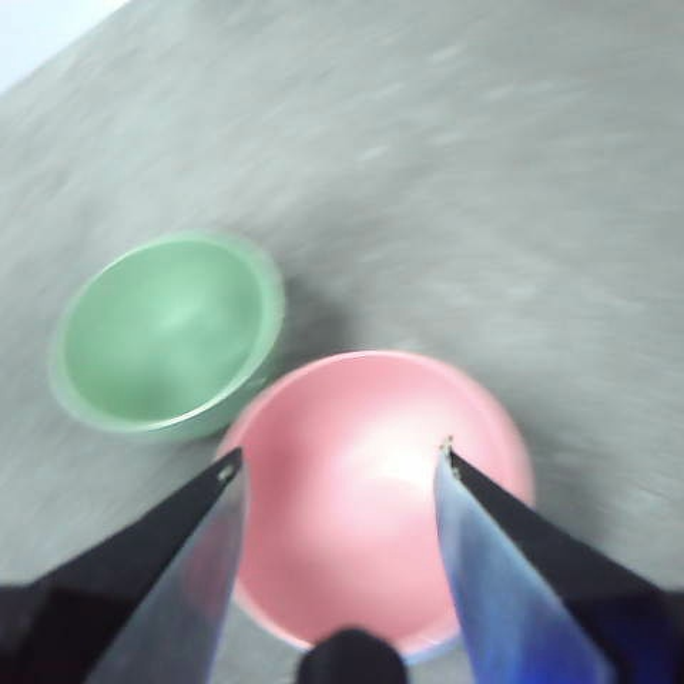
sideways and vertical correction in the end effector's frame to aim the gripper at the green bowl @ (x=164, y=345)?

You'd move 131 mm to the left and 104 mm down.

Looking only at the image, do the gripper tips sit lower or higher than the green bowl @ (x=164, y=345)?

The gripper tips are lower in the image.

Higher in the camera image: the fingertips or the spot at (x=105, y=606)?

The fingertips are higher in the camera image.

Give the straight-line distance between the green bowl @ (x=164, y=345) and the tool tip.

Estimated at 369 mm.

